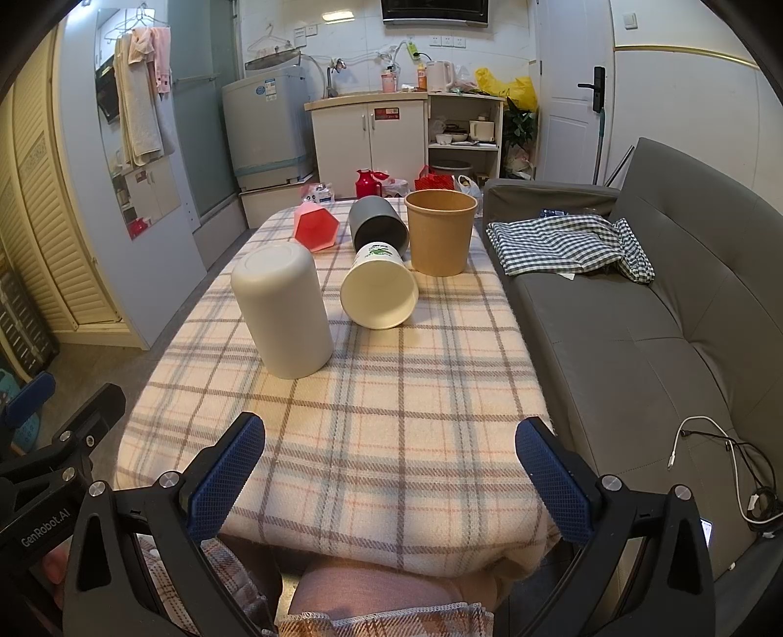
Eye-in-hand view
Prompt: To get to the tall white cup near (283, 311), must the brown paper cup near (440, 231) move right or left in the picture?
Response: left

Prompt: The checked cloth near (567, 242) is where the grey cup near (378, 226) has to end up. Which way does it move, left or right?
Response: right

Prompt: right or left: where does the pink hexagonal cup near (317, 227) have to go to get to the brown paper cup near (440, 231)?
Response: right

Prompt: Does the brown paper cup near (440, 231) have a width above 0.1 metres?
Response: no

Prompt: What depth direction, closer to the camera or farther from it, takes the tall white cup near (283, 311) to the brown paper cup near (440, 231)?
Response: farther

Prompt: Tell me whether the grey cup near (378, 226) has to head closer to the camera or farther from the camera to reach the checked cloth near (567, 242).
Response: farther

Prompt: The pink hexagonal cup near (317, 227) stays put; to reach it, must the white paper cup near (379, 289) move farther from the camera or closer to it?
Response: farther

